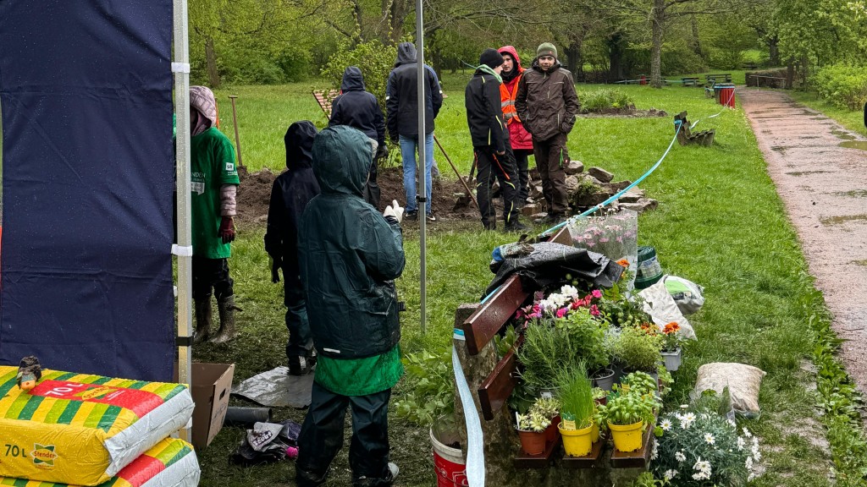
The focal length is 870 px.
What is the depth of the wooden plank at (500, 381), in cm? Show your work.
Edge pixels: (517, 361), (481, 411)
Physical size ≈ 27.3 cm
Size in the image = √((517 - 481)² + (411 - 361)²) = 62 px
Distance = focal length × physical size / size in the image = 870 × 27.3 / 62 = 383.1 cm
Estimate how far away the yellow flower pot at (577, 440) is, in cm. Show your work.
Edge pixels: (558, 429), (592, 429)
Physical size ≈ 14.6 cm
Size in the image = 592 - 558 = 34 px
Distance = focal length × physical size / size in the image = 870 × 14.6 / 34 = 373.6 cm
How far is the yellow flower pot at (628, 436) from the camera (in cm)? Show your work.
Edge pixels: (608, 427), (645, 427)
Physical size ≈ 15.8 cm
Size in the image = 645 - 608 = 37 px
Distance = focal length × physical size / size in the image = 870 × 15.8 / 37 = 371.5 cm
